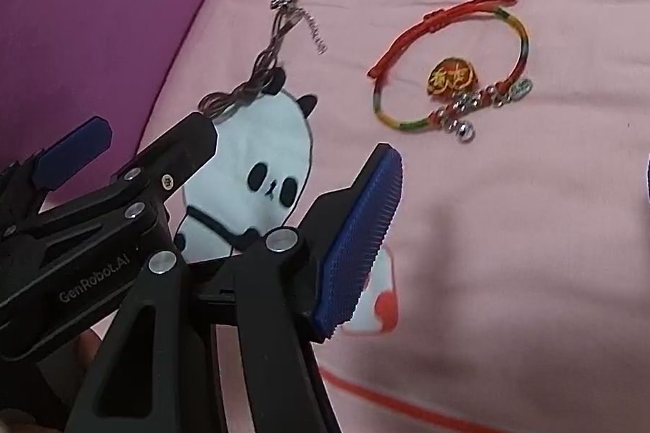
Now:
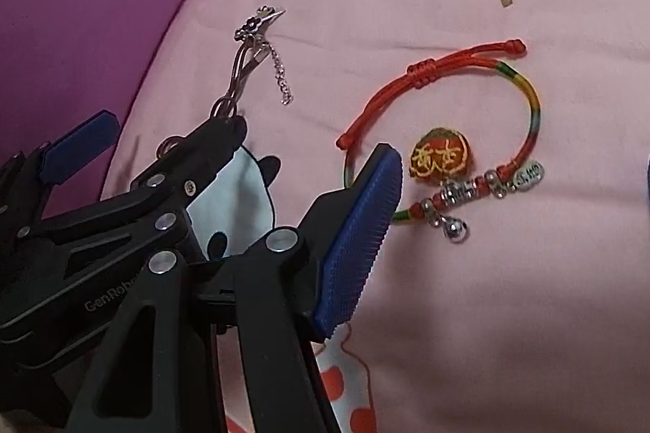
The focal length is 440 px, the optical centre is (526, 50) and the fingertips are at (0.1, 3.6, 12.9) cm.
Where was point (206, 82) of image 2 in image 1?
[242, 46]
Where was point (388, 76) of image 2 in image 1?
[408, 24]
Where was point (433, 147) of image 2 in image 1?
[446, 69]
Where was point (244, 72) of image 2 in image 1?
[281, 32]
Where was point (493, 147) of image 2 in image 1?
[492, 68]
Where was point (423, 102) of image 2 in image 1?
[437, 42]
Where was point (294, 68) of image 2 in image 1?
[326, 26]
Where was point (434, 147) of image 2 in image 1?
[447, 69]
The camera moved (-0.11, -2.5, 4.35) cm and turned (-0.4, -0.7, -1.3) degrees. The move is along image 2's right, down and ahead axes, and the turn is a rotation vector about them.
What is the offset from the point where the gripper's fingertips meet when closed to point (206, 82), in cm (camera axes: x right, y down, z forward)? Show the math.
Same point in image 1: (242, 46)
Lens distortion: too large to triangulate
Estimated depth ~ 18.2 cm
Right of the camera ~ -16.5 cm
Down from the camera ~ 1.7 cm
From the fingertips = (right, down, depth) - fingertips = (-16.5, 1.7, 18.2) - (0.1, 3.6, 12.9) = (-16.6, -1.9, 5.3) cm
Between the fingers? no
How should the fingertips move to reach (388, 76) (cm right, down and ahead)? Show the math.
Same point in image 1: (408, 24)
Lens distortion: small
Corrected for the turn = (408, 24) rotated by (0.4, 0.7, 1.3) degrees = (414, 18)
Shift in y = 18 - 76 = -58 px
Pixels from centre = 18 - 50 = -32 px
Depth = (focal length * move down - pixels from centre * move ahead) / shift = (440 * (-2.5) - (-32) * 4.35) / (-58) = (-1100 - (-139.2)) / (-58) = -960.8 / (-58) = 16.6 cm
Right of the camera ~ -5.4 cm
Down from the camera ~ 1.0 cm
From the fingertips = (right, down, depth) - fingertips = (-5.4, 1.0, 16.6) - (0.1, 3.6, 12.9) = (-5.5, -2.6, 3.7) cm
Between the fingers? no
